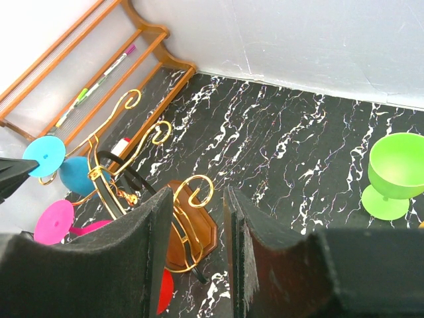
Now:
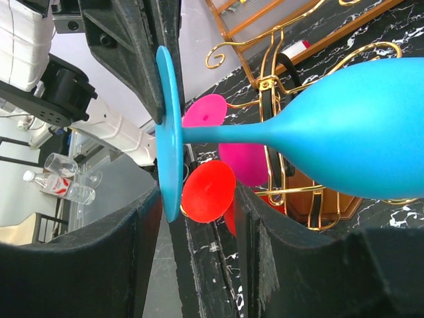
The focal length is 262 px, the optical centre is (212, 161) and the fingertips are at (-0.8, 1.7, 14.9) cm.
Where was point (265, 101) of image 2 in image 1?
[101, 187]
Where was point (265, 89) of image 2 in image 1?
[96, 177]
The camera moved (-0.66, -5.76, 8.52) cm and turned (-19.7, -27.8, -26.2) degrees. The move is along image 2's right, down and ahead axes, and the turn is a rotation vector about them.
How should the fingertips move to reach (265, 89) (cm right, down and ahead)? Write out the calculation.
Same point in image 1: (96, 177)
Lens distortion: small
With the camera's turn undone = (96, 177) rotated by (19.7, 27.8, 26.2) degrees = (250, 65)
Parallax in y = 65 - 89 = -24 px
Pixels from centre = 65 - 161 = -96 px
Depth = (focal length * move down - pixels from centre * move ahead) / parallax = (262 * (-5.76) - (-96) * 8.52) / (-24) = (-1509.12 - (-817.92)) / (-24) = -691.2 / (-24) = 28.8 cm
Right of the camera = (x - centre x) * depth / focal length = (265 - 212) * 28.8 / 262 = 5.8 cm
Down from the camera = (y - centre y) * depth / focal length = (89 - 161) * 28.8 / 262 = -7.9 cm
Offset = (right, down, depth) - fingertips = (5.8, -7.9, 28.8) - (-0.8, 1.7, 14.9) = (6.6, -9.6, 13.9) cm
If I closed now, would that point be between the fingertips? no
